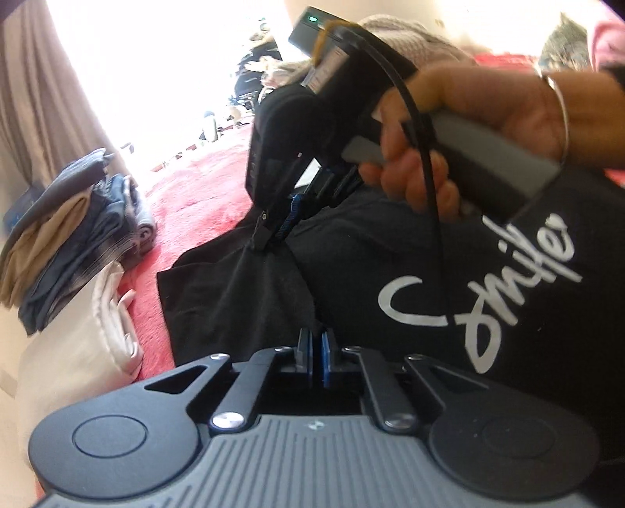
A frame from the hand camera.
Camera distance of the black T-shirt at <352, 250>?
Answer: 23.8 cm.
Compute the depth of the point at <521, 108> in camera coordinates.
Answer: 10.0 cm.
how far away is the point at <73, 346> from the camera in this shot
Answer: 19.4 cm.
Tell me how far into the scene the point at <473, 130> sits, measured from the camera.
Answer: 11.5 cm.
